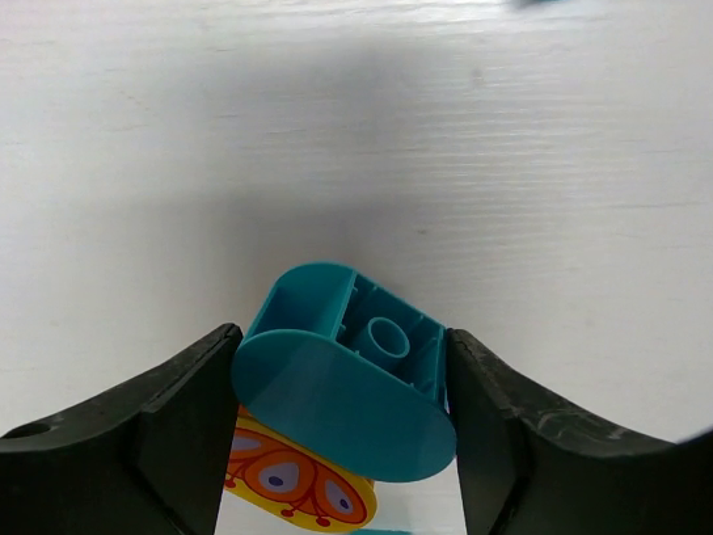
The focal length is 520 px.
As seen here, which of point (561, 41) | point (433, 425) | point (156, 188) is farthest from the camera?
point (156, 188)

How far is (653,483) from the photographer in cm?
4.5

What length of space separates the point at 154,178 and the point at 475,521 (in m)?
0.142

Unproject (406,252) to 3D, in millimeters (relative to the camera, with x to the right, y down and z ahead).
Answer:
(18, -5, 184)

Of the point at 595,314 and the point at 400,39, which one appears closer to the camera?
the point at 400,39

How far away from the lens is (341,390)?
0.412 feet

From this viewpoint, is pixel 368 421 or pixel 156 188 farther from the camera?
pixel 156 188

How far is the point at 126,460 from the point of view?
7.7 centimetres

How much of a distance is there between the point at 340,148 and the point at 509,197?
0.059 m

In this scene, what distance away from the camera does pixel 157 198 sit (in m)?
0.177

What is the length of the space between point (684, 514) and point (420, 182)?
138mm

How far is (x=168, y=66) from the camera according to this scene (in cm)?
15.9

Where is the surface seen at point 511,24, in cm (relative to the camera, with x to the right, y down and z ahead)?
(4.6, -7.1, 15.2)

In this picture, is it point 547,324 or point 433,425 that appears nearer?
point 433,425

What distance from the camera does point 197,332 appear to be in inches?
7.87

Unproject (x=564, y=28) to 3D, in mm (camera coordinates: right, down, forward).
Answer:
(61, -71, 152)

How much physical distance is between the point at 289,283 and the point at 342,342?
2.3 cm

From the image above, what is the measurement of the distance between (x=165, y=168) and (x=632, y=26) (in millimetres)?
151

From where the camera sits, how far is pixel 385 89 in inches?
6.32

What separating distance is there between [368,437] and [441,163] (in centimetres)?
9.0

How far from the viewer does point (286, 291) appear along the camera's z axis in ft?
0.485

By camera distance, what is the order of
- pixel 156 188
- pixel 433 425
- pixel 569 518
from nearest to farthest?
1. pixel 569 518
2. pixel 433 425
3. pixel 156 188

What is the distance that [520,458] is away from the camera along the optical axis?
79mm
